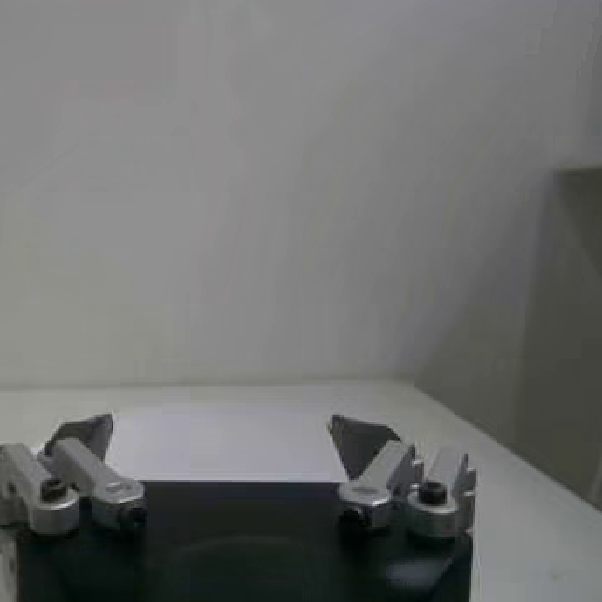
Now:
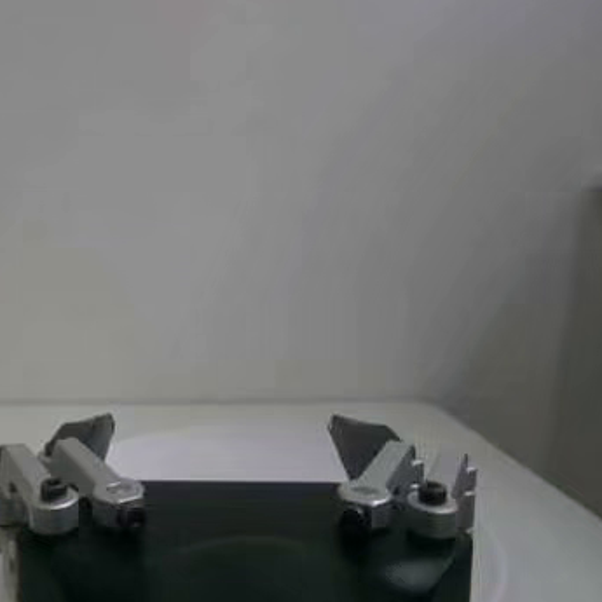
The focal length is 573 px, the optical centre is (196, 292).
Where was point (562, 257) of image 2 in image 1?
[525, 238]
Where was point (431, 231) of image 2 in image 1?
[401, 214]
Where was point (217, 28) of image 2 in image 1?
[192, 18]
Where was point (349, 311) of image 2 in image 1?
[324, 292]
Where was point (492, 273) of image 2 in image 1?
[460, 254]
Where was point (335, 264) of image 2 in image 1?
[310, 247]
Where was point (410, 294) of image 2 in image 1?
[382, 275]
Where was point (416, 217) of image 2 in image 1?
[386, 201]
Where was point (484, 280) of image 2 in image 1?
[451, 261]
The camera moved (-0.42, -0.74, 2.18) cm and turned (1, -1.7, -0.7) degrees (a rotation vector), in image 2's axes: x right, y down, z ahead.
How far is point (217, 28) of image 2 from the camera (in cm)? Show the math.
Same point in image 1: (192, 18)
Lens distortion: small
With the camera's turn undone = (192, 18) rotated by (-1, 1.7, 0.7) degrees = (212, 30)
Parallax in x = 212 − 217 = -5 px, too small to triangulate
Estimated depth ≈ 65.4 cm
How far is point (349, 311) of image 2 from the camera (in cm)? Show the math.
Same point in image 1: (324, 292)
Lens distortion: small
With the camera's turn undone = (324, 292) rotated by (-1, 1.7, 0.7) degrees = (342, 304)
Parallax in x = 342 − 349 = -7 px, too small to triangulate
Estimated depth ≈ 70.2 cm
